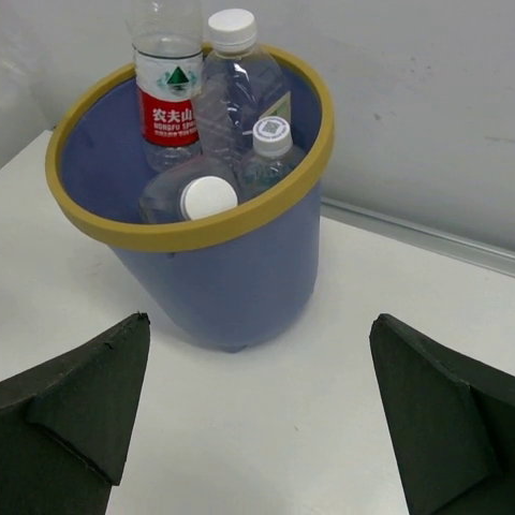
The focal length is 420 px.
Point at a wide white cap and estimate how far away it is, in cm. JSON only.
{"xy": [232, 26], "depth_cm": 34.0}
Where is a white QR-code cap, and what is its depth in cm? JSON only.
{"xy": [273, 140], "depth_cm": 32.4}
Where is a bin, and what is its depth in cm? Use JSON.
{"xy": [232, 274], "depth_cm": 35.6}
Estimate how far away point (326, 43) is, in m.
0.499
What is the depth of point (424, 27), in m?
0.434
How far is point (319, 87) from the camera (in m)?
0.358
